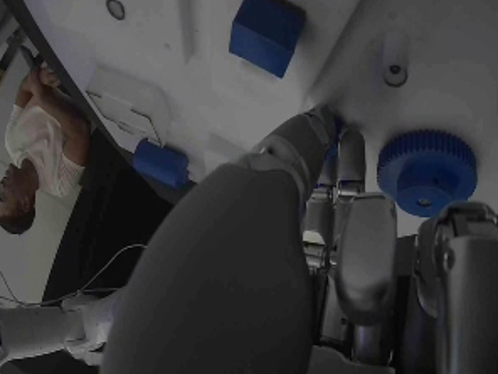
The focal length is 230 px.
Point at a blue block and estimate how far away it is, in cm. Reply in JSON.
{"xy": [266, 31], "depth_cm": 6.4}
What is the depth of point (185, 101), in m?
0.152
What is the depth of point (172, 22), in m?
0.085
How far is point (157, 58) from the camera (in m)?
0.119
